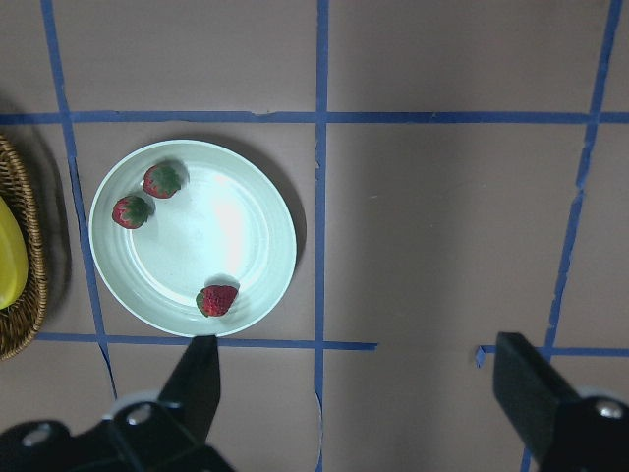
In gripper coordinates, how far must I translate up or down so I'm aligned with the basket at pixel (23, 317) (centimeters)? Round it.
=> Down by 11 cm
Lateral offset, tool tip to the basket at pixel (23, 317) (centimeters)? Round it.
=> Left by 33 cm
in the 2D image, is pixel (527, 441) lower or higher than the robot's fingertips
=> Lower
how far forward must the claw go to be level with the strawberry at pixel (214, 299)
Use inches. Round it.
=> 11 in
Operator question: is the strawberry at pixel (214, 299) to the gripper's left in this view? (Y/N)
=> Y
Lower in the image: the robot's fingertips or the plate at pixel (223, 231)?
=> The robot's fingertips
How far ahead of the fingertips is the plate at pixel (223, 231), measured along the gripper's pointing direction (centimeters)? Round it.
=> 29 cm
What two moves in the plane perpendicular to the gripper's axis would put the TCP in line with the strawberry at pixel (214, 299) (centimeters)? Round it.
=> Left by 12 cm; down by 8 cm
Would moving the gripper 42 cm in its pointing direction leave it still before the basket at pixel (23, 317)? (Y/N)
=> N
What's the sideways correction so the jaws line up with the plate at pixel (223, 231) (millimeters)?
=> Left by 114 mm
